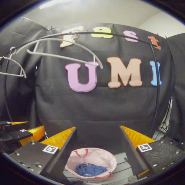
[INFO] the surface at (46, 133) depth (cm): 66.5
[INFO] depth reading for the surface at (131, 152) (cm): 6.2
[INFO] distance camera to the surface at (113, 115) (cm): 69.4
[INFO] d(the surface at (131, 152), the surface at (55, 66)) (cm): 80.3
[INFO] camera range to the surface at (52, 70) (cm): 67.0
